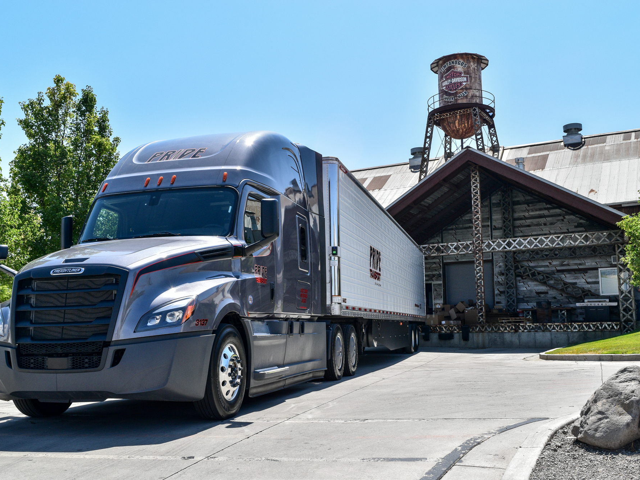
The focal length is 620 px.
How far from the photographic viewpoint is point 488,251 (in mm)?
25833

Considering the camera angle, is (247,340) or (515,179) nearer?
(247,340)

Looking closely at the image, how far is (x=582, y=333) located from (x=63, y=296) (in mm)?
21538

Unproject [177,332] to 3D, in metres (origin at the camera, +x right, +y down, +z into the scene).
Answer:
(-1.50, 0.98, 6.52)

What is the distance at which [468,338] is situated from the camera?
81.5 feet

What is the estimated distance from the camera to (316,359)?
1089 cm

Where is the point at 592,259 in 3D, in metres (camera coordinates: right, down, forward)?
(12.73, 0.91, 28.89)

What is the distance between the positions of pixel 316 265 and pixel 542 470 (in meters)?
6.64

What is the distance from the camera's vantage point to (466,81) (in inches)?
1271

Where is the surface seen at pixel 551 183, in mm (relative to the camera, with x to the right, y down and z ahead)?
(8791, -2160, 23529)

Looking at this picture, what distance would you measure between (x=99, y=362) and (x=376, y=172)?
33989 millimetres

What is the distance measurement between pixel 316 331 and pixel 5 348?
528cm

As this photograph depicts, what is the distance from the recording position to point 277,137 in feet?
32.6

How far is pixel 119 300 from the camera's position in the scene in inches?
253

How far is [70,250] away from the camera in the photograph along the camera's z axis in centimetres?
755

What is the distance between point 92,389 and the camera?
21.0 ft

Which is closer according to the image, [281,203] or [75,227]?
[281,203]

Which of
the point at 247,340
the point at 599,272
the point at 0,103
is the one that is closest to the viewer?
the point at 247,340

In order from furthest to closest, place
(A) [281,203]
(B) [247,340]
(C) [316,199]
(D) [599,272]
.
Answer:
(D) [599,272] → (C) [316,199] → (A) [281,203] → (B) [247,340]

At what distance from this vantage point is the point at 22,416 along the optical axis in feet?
26.8

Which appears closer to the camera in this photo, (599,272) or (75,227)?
(75,227)

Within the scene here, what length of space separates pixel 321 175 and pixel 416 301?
36.5ft

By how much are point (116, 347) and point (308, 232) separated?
15.6 ft
